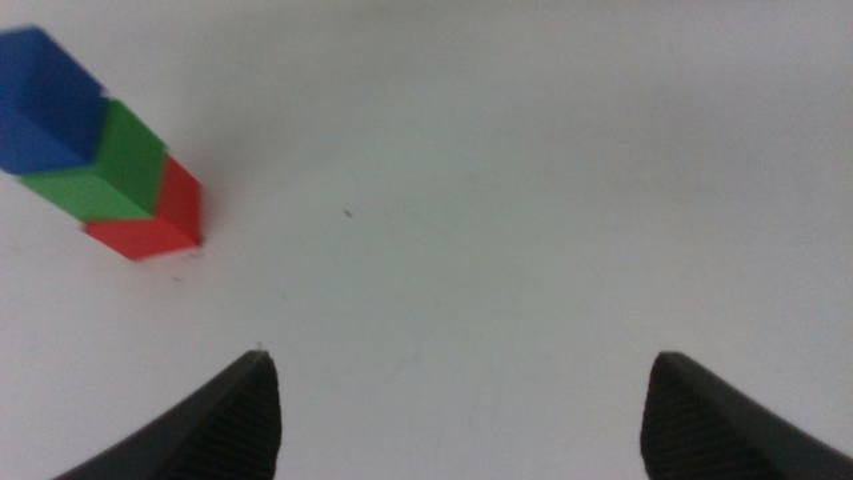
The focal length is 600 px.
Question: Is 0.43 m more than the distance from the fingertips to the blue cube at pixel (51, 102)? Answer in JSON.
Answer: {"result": true}

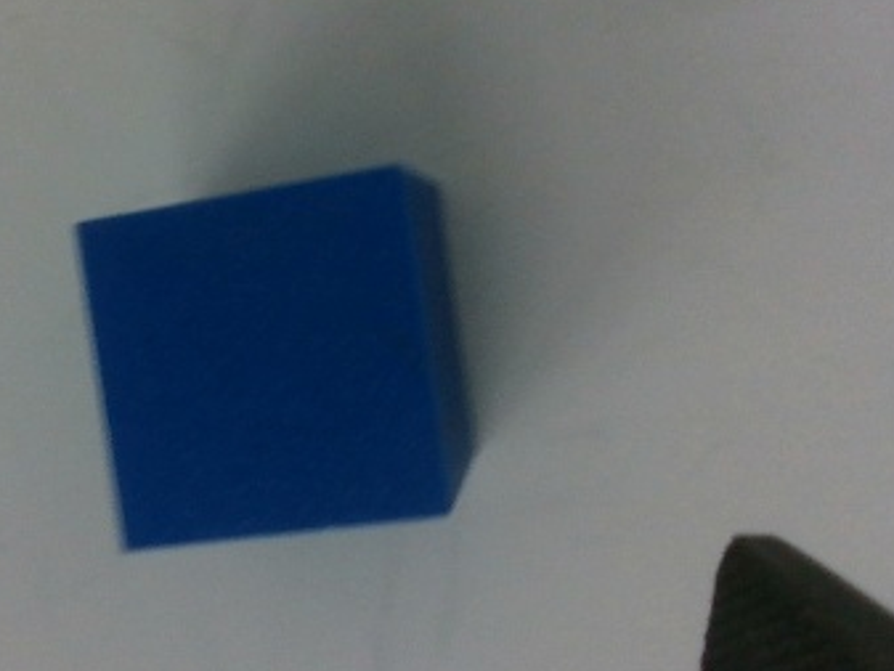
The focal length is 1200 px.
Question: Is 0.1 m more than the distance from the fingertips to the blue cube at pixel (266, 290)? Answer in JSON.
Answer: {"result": true}

